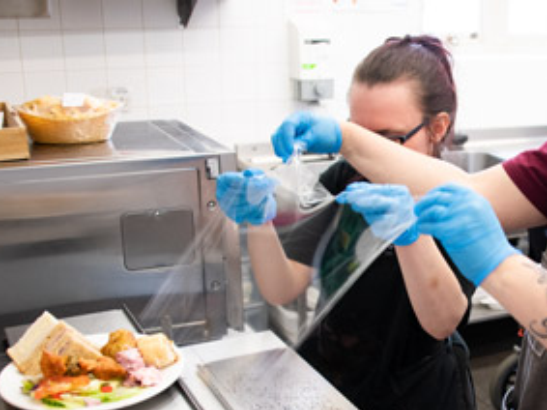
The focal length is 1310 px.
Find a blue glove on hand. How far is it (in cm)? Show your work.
Position in the image: (464, 229)
Edges: (430, 192), (497, 265)
Size in pixels = √((497 - 430)² + (265 - 192)²) = 99 px
True size ≈ 13.3 cm
Depth = focal length · true size / size in pixels = 1310 · 13.3 / 99 = 176.0 cm
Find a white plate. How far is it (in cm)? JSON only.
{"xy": [35, 407], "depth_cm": 180.5}
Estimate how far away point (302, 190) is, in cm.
211.2
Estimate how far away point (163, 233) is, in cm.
237.3
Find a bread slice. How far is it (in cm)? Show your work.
Position in the image: (51, 343)
Edges: (8, 349), (91, 343)
Size in pixels = √((91 - 8)² + (349 - 343)²) = 83 px
True size ≈ 12.2 cm
Depth = focal length · true size / size in pixels = 1310 · 12.2 / 83 = 192.6 cm
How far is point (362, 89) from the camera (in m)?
2.31
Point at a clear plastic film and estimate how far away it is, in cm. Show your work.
Position in the image: (329, 240)
Edges: (298, 147), (335, 304)
Size in pixels = √((335 - 298)² + (304 - 147)²) = 161 px
True size ≈ 25.8 cm
Depth = focal length · true size / size in pixels = 1310 · 25.8 / 161 = 209.9 cm
